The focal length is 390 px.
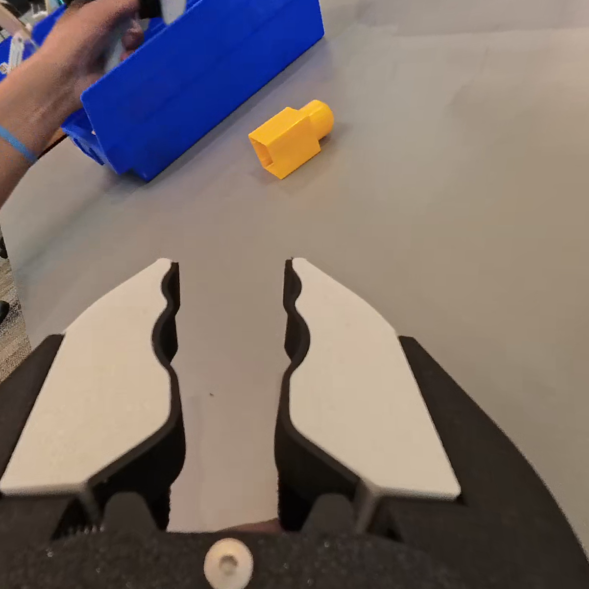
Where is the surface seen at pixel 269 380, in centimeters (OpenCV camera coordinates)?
(-1.4, 4.3, 19.5)

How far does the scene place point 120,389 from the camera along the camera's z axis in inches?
2.91

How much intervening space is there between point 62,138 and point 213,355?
2.164 ft

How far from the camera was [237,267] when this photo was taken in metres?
0.257

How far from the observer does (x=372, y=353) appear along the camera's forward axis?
0.091 metres

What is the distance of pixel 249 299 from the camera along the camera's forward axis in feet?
0.774

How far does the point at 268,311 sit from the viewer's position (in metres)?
0.224

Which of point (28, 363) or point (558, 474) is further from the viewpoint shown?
point (558, 474)

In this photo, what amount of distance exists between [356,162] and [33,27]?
1.144 m

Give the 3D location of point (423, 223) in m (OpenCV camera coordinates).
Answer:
(0.067, -0.038, 0.225)

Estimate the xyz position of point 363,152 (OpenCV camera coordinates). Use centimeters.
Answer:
(4.5, -10.0, 28.8)

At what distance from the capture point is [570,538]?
0.207 feet

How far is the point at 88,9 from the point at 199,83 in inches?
5.16

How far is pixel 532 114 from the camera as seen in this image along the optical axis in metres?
0.250

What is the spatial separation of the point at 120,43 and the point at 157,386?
18.64 inches

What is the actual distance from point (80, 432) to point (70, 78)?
43.3cm

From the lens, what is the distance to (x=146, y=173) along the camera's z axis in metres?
0.384

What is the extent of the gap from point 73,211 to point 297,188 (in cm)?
28.9

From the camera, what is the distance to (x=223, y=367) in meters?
0.210
